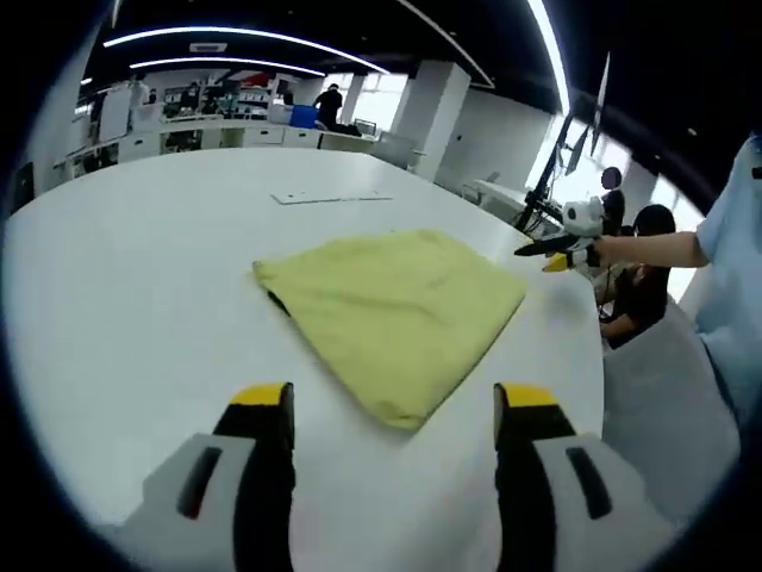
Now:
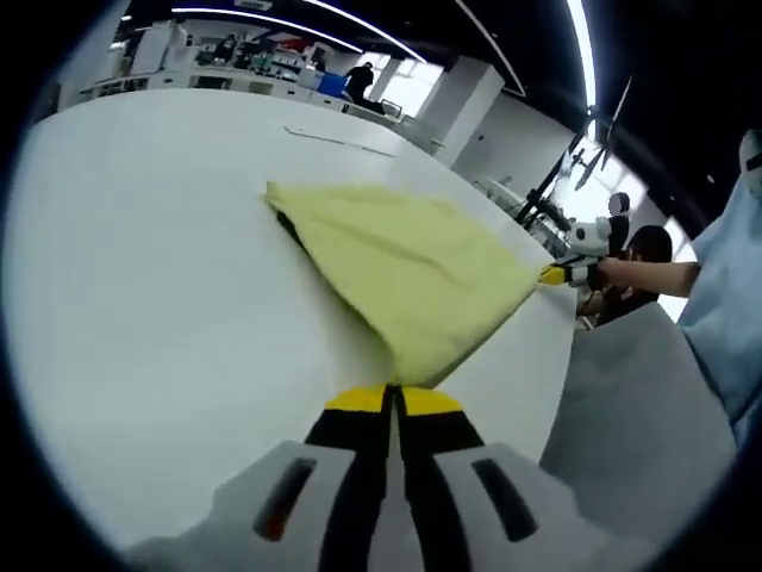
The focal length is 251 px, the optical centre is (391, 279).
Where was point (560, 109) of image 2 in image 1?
[529, 92]
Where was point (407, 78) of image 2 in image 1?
[374, 92]
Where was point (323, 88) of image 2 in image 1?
[295, 122]
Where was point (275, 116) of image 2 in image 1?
[258, 179]
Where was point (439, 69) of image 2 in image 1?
[404, 77]
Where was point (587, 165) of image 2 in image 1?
[573, 148]
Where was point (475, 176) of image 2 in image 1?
[462, 180]
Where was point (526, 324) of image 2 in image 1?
[566, 377]
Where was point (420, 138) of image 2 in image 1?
[401, 153]
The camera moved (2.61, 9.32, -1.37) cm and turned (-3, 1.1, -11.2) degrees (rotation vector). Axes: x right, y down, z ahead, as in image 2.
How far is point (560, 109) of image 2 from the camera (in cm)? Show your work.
Same point in image 1: (529, 92)
Lens distortion: too large to triangulate
Depth ~ 293.3 cm
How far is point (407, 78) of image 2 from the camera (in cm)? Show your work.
Same point in image 1: (374, 92)
Lens distortion: too large to triangulate
Depth ~ 425.6 cm
